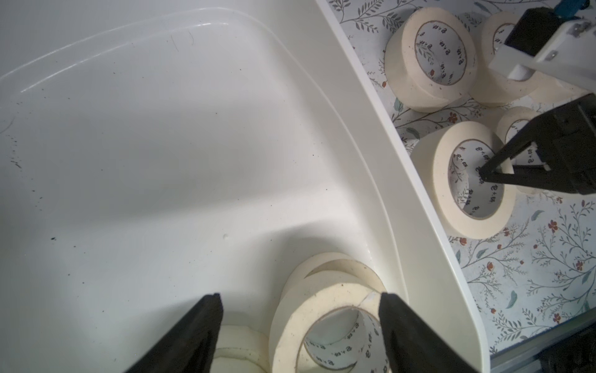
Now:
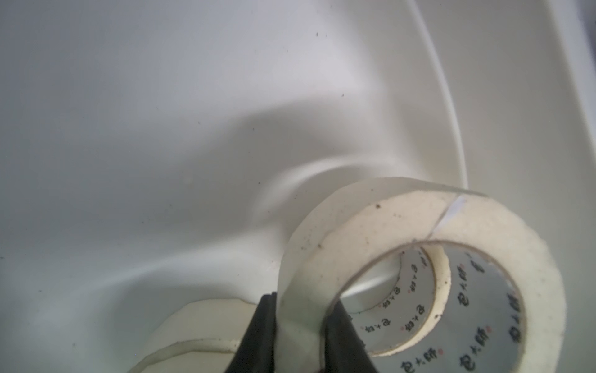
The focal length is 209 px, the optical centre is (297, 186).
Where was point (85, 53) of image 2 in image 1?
[177, 153]
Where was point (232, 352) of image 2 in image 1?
[246, 359]
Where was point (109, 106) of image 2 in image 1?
[183, 183]
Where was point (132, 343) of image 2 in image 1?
hidden
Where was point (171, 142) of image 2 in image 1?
[218, 207]
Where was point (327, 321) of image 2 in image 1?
on the gripper
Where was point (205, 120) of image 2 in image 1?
[241, 196]
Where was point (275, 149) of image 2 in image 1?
[282, 217]
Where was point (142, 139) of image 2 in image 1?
[199, 204]
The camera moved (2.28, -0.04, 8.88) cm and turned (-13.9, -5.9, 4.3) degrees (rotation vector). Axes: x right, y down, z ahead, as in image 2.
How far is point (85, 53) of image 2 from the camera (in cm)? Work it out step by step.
Same point in image 1: (177, 153)
Lens distortion: small, but non-square pixels can throw off triangulation
Estimated depth: about 12.8 cm
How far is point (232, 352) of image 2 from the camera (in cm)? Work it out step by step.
Same point in image 1: (246, 359)
Lens distortion: small, but non-square pixels can throw off triangulation
Estimated depth: about 12.9 cm
